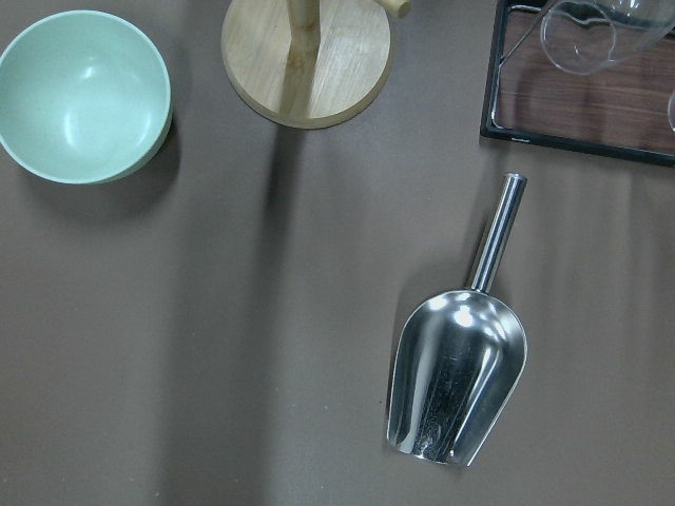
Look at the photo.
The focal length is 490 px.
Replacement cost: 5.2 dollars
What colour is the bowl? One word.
Green
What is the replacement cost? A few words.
5.2 dollars
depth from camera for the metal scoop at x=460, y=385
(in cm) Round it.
Around 38 cm
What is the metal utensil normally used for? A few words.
Scooping ice or dry goods
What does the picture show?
A grey surface holds a pale green bowl, a shiny metal scoop, a round wooden base with a post, and part of a dark-framed rack with clear glassware.
